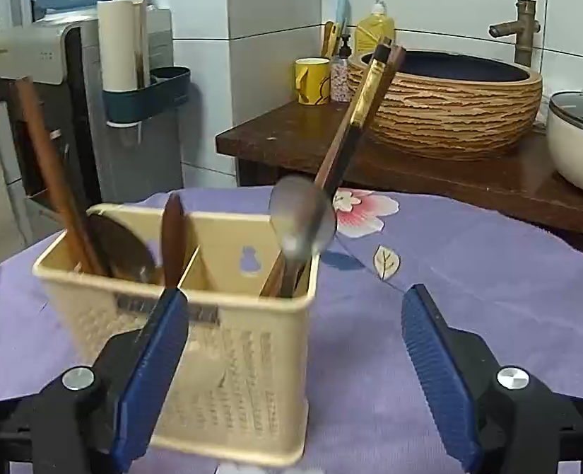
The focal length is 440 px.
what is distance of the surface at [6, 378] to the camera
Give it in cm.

30.3 cm

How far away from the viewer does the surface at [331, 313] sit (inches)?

15.5 in

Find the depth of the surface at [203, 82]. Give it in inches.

34.2 in

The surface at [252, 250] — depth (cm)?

24.8 cm

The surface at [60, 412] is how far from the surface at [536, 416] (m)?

0.086 m

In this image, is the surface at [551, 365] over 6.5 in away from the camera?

yep

